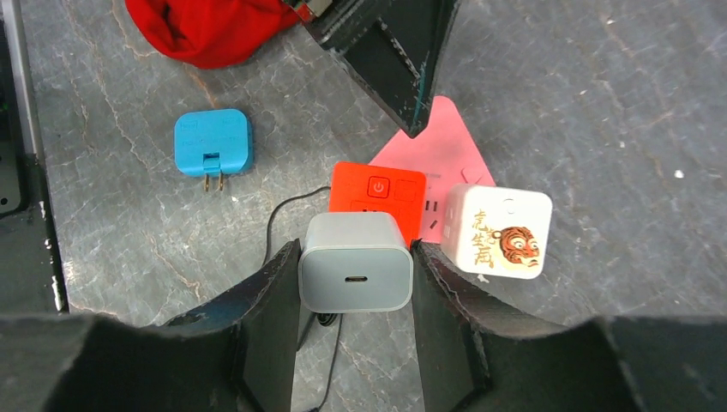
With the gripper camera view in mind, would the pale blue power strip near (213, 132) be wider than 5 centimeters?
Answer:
yes
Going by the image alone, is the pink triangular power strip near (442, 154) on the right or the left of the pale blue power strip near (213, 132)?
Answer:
right
